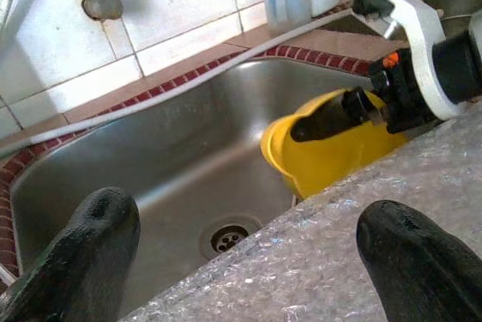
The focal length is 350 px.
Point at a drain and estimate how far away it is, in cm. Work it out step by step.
Pixel: (226, 231)
Edges: (200, 249), (249, 216)
Size in pixels = sqrt((249 - 200)^2 + (249 - 216)^2) = 59 px
True size ≈ 8.0 cm
Depth = focal length * true size / size in pixels = 350 * 8.0 / 59 = 47.5 cm
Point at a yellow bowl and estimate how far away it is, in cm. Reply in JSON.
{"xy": [310, 165], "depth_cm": 30.9}
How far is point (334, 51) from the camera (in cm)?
44.3
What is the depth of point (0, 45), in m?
0.42
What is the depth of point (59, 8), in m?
0.44
